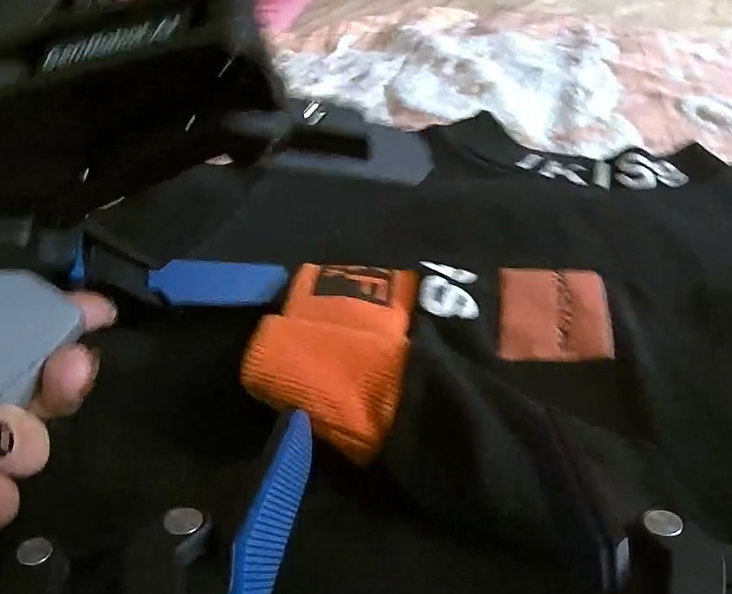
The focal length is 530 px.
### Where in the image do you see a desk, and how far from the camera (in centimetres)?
There isn't a desk in this view.

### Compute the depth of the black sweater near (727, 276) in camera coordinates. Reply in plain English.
Seen from the camera, the black sweater near (727, 276) lies at a depth of 18.4 cm.

